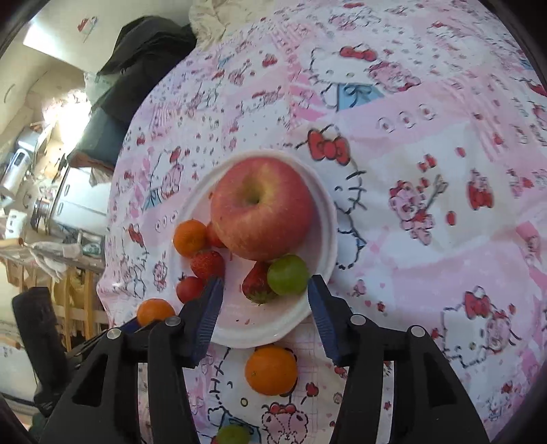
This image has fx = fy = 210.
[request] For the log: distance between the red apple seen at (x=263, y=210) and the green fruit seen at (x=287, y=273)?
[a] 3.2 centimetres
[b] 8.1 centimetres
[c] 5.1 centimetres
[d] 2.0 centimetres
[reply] [c] 5.1 centimetres
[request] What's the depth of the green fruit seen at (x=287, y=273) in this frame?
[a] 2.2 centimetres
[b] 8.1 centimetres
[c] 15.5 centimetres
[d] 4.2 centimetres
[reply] [c] 15.5 centimetres
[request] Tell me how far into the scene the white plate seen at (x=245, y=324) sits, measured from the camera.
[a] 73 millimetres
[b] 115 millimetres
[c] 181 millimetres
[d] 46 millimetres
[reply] [c] 181 millimetres
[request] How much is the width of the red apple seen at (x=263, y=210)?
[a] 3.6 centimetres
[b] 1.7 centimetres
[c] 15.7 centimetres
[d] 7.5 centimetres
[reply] [d] 7.5 centimetres
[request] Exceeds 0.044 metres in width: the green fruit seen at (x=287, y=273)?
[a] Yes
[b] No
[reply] [b] No
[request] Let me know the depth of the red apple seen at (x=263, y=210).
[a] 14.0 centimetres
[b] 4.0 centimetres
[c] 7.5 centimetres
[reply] [a] 14.0 centimetres
